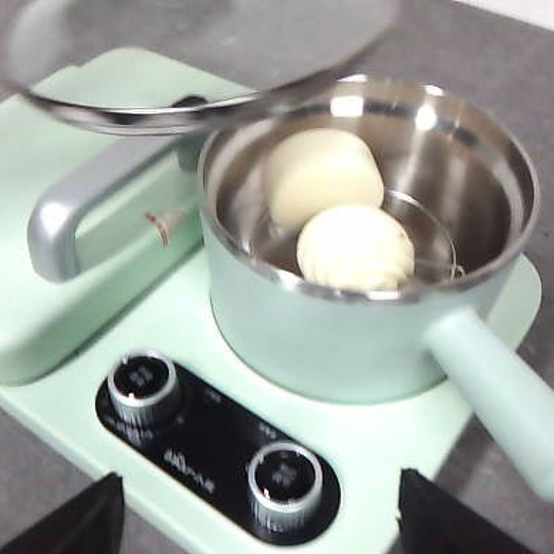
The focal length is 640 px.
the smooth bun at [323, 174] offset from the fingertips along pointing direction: 23.2 centimetres
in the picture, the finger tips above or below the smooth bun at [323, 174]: Below
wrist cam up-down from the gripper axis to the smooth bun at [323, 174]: Up 3.2 centimetres
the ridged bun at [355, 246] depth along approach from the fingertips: 18.7 centimetres
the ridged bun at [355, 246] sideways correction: Right 4.4 centimetres
